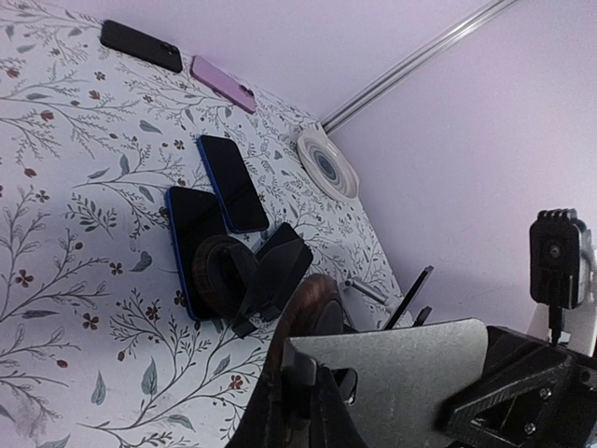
| the white disc at (326, 161) distance to camera (inches) | 27.7 |
| camera proximity the blue phone at (231, 182) vs the pink phone at (222, 82) | blue phone |
| the point at (184, 290) vs the black phone at (140, 45) farther | black phone at (140, 45) |
| viewer distance to the point at (269, 188) (inches) | 19.2 |
| greater camera distance (the point at (301, 340), the point at (381, 18)) | point at (381, 18) |
| the point at (240, 41) depth from viewpoint (inches) | 20.7 |
| estimated depth of the point at (109, 73) (inches) | 13.2 |
